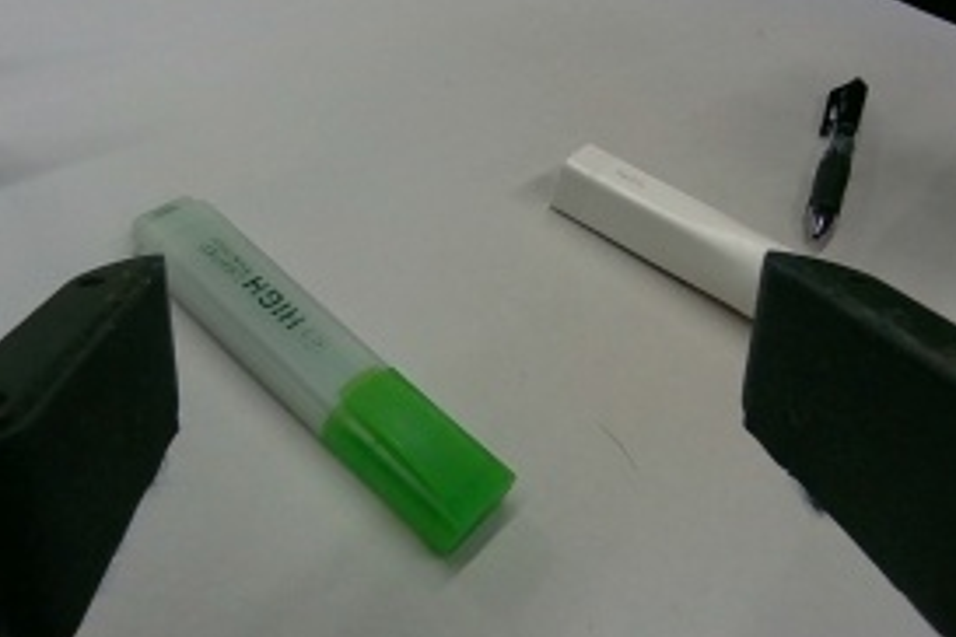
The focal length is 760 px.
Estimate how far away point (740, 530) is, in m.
0.182
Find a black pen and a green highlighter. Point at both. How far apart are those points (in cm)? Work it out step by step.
Black pen: pixel (849, 96), depth ≈ 35.2 cm
Green highlighter: pixel (383, 428), depth ≈ 17.0 cm
Difference in the image plane ≈ 23.9 cm
Depth difference = 35.2 - 17.0 = 18.2 cm
Total distance = √(difference in the image plane² + depth difference²) = √(23.9² + 18.2²) = 30.0 cm
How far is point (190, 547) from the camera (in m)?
0.156
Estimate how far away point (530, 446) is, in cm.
19.0
